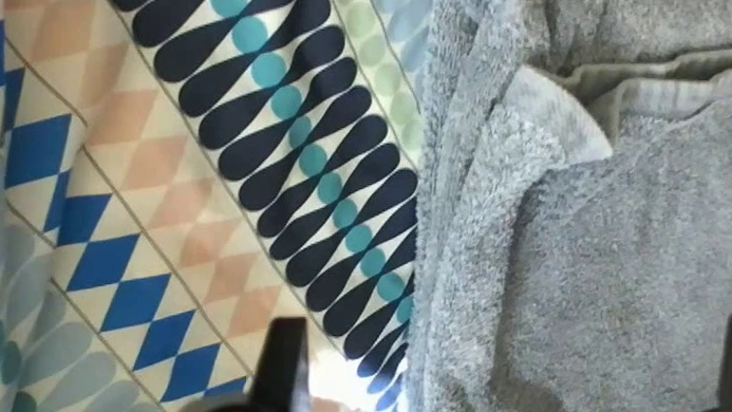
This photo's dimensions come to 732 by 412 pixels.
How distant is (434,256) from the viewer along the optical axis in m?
0.434

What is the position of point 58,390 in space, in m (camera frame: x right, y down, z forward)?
(-0.146, 0.088, 0.366)

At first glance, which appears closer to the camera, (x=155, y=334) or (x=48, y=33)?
(x=48, y=33)

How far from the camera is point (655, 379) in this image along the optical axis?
0.551 metres

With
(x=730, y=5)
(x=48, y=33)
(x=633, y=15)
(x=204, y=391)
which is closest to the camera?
(x=48, y=33)

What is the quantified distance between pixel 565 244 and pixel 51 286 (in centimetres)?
29.3

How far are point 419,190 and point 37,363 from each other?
0.219m

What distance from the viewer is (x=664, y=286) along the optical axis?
53.5 centimetres

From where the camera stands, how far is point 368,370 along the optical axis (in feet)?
1.508

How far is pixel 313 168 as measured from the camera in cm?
41.5

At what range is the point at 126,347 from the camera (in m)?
0.378

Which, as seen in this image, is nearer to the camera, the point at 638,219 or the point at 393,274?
the point at 393,274

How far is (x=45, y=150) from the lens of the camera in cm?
33.1

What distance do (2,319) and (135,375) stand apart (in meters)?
0.082

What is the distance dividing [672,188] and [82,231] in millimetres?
366

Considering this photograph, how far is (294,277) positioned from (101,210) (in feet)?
0.368

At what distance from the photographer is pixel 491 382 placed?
45.6 centimetres

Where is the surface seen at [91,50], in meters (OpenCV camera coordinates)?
(-0.117, -0.066, 0.335)

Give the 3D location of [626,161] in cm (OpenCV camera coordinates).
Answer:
(15.7, -2.7, 46.7)

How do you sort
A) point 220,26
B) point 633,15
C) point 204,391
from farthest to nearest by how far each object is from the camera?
point 633,15, point 204,391, point 220,26

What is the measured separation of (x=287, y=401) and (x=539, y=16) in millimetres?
326

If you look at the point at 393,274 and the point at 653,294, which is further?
the point at 653,294

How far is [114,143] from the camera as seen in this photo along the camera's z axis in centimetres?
35.3
